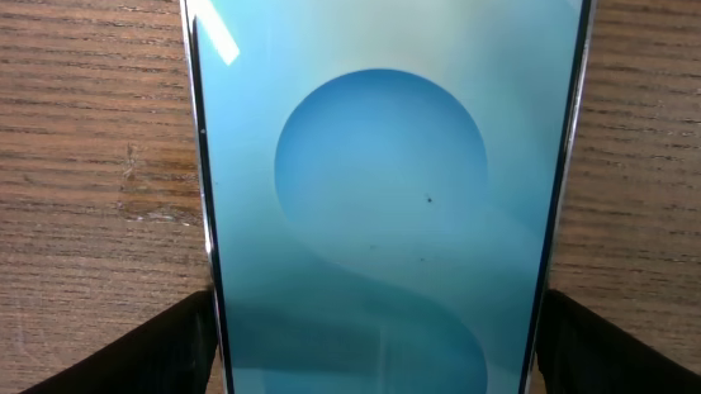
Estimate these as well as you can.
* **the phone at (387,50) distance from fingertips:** 6 centimeters
